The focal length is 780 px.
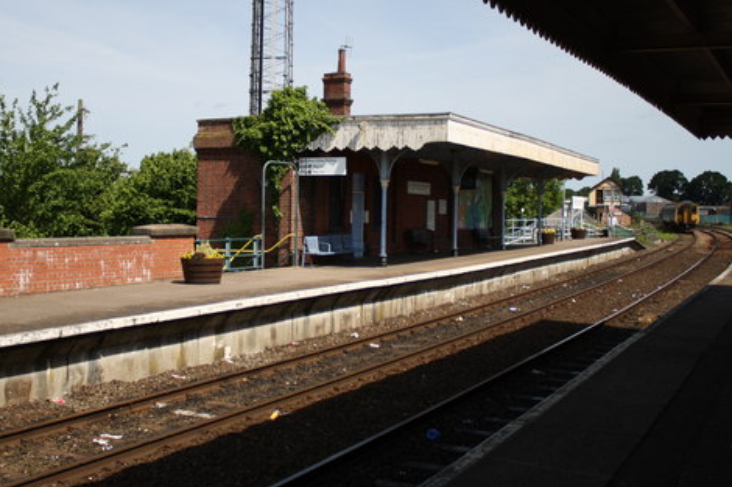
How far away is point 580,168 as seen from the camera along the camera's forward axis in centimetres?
3070

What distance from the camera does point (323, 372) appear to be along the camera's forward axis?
10.5 m

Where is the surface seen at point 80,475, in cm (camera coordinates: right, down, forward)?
(-228, 185, 615)

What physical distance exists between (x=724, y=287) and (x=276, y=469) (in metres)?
16.9

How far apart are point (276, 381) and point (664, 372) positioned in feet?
15.2

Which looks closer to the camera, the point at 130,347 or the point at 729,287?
the point at 130,347

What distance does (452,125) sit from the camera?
17.7m

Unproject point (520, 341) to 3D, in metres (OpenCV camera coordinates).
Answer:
(2.52, 1.60, 12.98)

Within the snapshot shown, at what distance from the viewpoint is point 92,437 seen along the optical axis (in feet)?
24.0

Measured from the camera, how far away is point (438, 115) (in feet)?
58.2

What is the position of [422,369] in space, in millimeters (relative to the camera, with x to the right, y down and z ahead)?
(760, 1698, 10641)

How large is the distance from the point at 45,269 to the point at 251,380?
4.44 metres

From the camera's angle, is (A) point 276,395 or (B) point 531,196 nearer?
(A) point 276,395

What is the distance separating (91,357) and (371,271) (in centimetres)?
871

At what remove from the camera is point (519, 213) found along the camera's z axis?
5004cm

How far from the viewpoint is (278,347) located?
12459 millimetres

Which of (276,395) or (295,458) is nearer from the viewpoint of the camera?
(295,458)

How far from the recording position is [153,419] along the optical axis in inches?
314

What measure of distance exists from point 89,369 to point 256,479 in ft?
12.8

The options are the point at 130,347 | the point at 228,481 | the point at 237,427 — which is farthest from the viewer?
the point at 130,347

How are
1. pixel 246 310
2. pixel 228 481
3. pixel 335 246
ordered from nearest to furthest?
pixel 228 481 → pixel 246 310 → pixel 335 246

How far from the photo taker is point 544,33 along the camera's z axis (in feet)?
25.9

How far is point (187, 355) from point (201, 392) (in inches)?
65.0
